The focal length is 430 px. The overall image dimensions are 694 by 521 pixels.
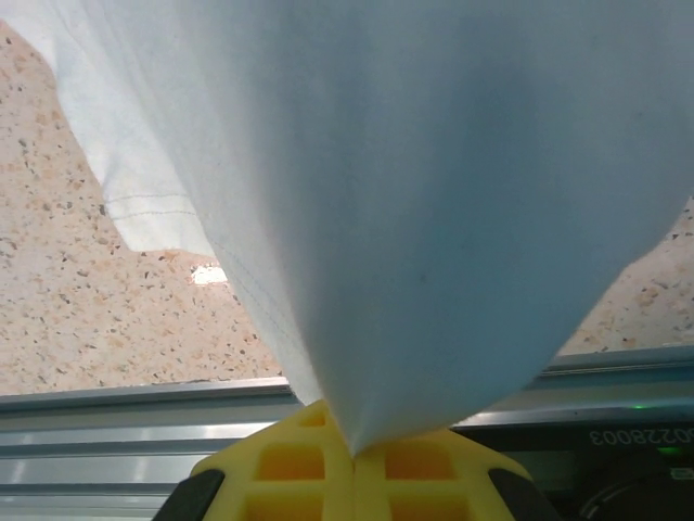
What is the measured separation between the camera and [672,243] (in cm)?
12.1

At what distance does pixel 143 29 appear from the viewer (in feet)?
0.371

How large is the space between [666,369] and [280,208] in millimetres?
135

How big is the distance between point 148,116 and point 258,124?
1.61 inches

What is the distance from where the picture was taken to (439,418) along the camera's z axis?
0.083 m

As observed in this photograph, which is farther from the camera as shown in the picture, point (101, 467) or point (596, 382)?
point (101, 467)

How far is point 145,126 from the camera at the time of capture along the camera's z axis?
0.415 feet

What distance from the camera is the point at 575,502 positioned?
0.517 feet

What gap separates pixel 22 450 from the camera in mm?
226

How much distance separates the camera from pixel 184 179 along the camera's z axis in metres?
0.126

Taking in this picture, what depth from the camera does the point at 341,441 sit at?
0.071 metres

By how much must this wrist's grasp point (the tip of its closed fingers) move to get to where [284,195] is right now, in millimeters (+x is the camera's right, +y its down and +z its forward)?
(-17, -52, 13)

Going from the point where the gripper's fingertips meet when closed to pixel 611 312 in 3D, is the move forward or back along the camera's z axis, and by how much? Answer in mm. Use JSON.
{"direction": "forward", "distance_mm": 40}

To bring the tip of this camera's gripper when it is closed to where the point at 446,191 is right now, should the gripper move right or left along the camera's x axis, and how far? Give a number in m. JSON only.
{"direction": "right", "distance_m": 0.021}

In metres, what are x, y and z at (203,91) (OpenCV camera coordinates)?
(-0.039, -0.046, 0.112)

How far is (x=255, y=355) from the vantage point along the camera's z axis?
167 millimetres

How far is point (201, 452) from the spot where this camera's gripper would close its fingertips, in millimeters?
138

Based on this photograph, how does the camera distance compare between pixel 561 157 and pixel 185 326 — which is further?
pixel 185 326

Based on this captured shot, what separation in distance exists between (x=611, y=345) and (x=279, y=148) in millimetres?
122

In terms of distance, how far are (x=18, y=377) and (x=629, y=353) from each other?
258 millimetres

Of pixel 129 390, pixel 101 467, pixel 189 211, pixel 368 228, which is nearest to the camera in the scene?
pixel 368 228

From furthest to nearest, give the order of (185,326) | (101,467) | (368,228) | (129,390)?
1. (101,467)
2. (129,390)
3. (185,326)
4. (368,228)

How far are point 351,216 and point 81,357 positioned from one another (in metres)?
0.156

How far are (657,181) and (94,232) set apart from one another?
18.1cm

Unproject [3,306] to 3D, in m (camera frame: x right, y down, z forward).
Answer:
(-0.149, 0.018, 0.181)

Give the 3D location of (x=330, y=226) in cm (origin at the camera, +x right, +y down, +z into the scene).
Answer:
(-0.4, -0.9, 10.0)
